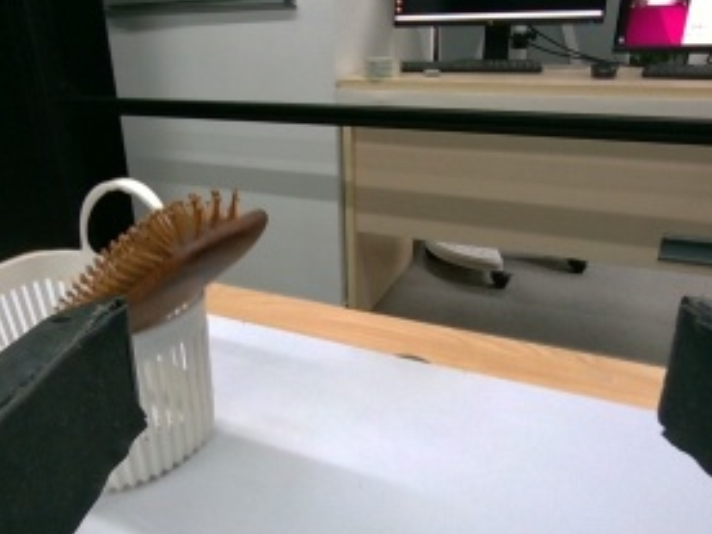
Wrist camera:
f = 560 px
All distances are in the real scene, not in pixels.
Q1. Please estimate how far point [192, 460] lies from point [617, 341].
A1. approx. 157cm

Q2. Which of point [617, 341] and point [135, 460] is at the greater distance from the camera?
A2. point [617, 341]

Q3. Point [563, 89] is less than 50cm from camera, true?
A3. nope

